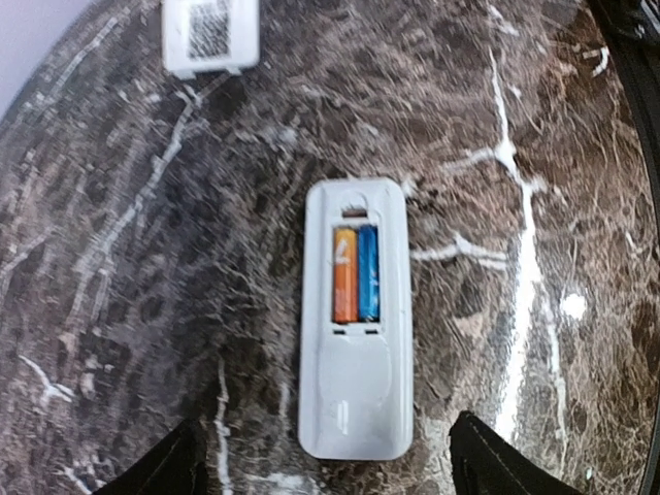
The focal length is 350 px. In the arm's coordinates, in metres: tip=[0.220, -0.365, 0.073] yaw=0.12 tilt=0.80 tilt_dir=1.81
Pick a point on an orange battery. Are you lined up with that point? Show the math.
Orange battery: at (344, 236)
Spot straight below the gripper: (342, 420)
Error right in the picture ≈ 0.004 m
Error up in the picture ≈ 0.081 m
Picture right, in the arm's axes = (cos(yaw), sin(yaw)) = (cos(0.12), sin(0.12)) = (0.993, 0.120)
Picture up, in the arm's axes = (-sin(yaw), cos(yaw)) = (-0.120, 0.993)
Move = error right · picture right + error up · picture up = 0.004 · (0.993, 0.120) + 0.081 · (-0.120, 0.993) = (-0.006, 0.081) m
Goal = tip + move = (0.220, -0.365) + (-0.006, 0.081) = (0.214, -0.284) m
Distance to move = √((-0.006)² + 0.081²) = 0.081 m
Lined up (within 0.02 m)? 0.081 ≥ 0.02, so no
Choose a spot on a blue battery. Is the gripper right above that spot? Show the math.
Blue battery: at (367, 232)
Spot straight below the gripper: (342, 420)
Error right in the picture ≈ 0.014 m
Error up in the picture ≈ 0.083 m
Picture right, in the arm's axes = (cos(yaw), sin(yaw)) = (cos(0.12), sin(0.12)) = (0.993, 0.120)
Picture up, in the arm's axes = (-sin(yaw), cos(yaw)) = (-0.120, 0.993)
Move = error right · picture right + error up · picture up = 0.014 · (0.993, 0.120) + 0.083 · (-0.120, 0.993) = (0.004, 0.084) m
Goal = tip + move = (0.220, -0.365) + (0.004, 0.084) = (0.224, -0.281) m
Distance to move = √(0.004² + 0.084²) = 0.084 m
Lined up (within 0.02 m)? 0.084 ≥ 0.02, so no
